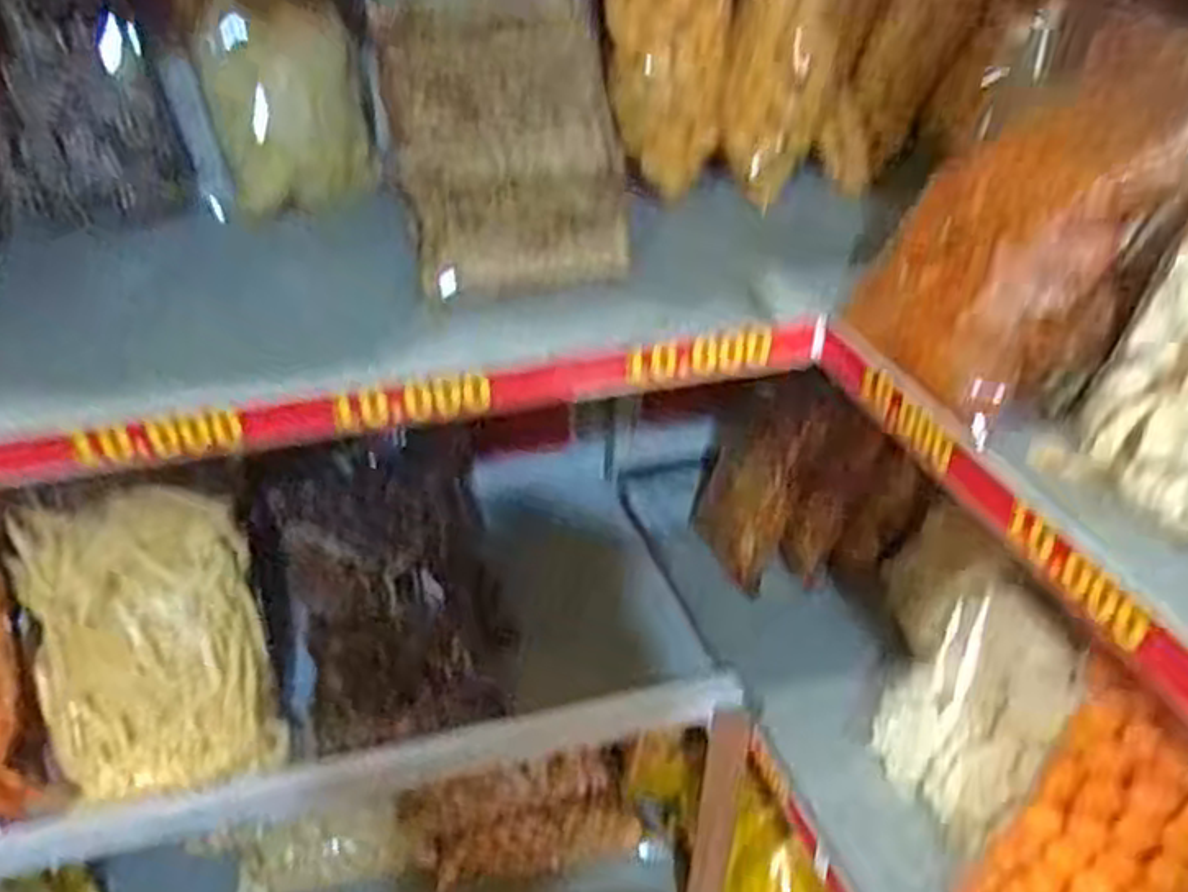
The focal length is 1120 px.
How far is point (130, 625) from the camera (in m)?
0.780
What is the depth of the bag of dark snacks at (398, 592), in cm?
86.1
